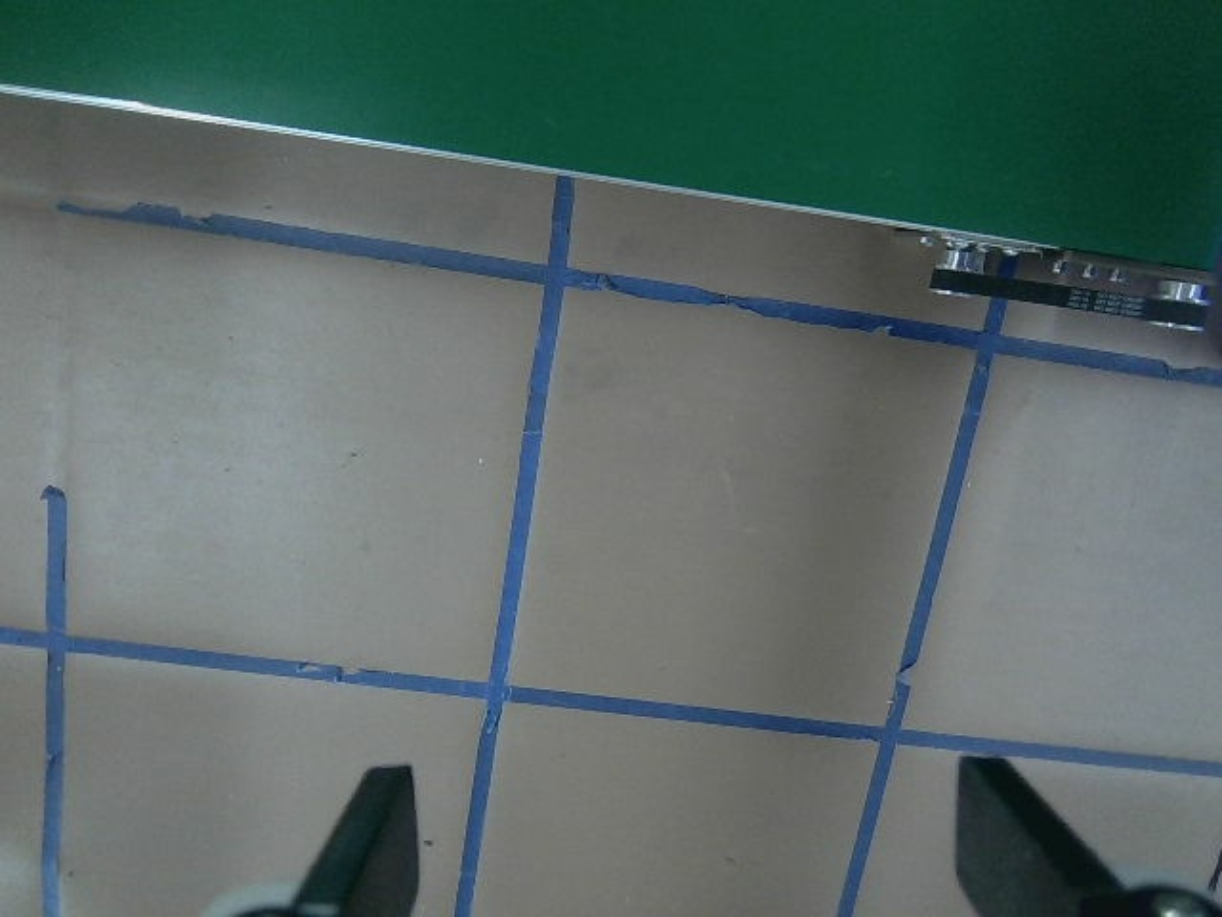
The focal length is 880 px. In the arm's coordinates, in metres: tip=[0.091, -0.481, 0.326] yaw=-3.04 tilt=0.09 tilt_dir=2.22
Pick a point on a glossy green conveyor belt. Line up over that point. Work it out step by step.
Glossy green conveyor belt: pixel (1051, 123)
Where the gripper would land: (609, 462)
Gap right in the picture ≈ 0.194 m
Gap up in the picture ≈ 0.161 m
Picture right, in the arm's axes = (cos(yaw), sin(yaw)) = (cos(-3.04), sin(-3.04)) = (-0.995, -0.101)
Picture up, in the arm's axes = (-sin(yaw), cos(yaw)) = (0.101, -0.995)
Move = gap right · picture right + gap up · picture up = 0.194 · (-0.995, -0.101) + 0.161 · (0.101, -0.995) = (-0.177, -0.180) m
Goal = tip + move = (0.091, -0.481) + (-0.177, -0.180) = (-0.086, -0.661) m
Distance to move = √((-0.177)² + (-0.180)²) = 0.252 m
Already lined up (within 0.02 m)? 0.252 ≥ 0.02, so no
